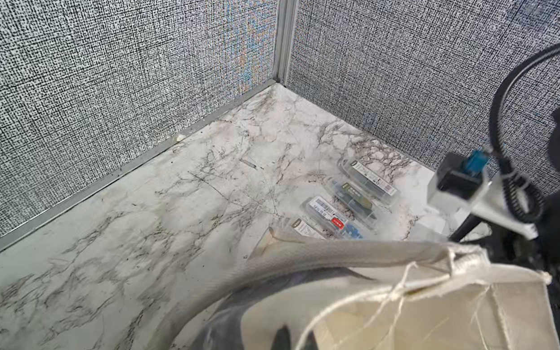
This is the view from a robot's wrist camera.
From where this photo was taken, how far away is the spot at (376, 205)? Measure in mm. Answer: Approx. 611mm
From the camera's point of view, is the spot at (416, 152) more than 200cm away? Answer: No
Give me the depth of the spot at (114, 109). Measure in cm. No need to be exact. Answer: Approx. 52cm
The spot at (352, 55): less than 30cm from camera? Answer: No
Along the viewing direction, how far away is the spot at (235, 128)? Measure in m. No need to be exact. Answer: Approx. 0.69m
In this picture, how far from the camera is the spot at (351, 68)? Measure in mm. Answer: Approx. 745mm
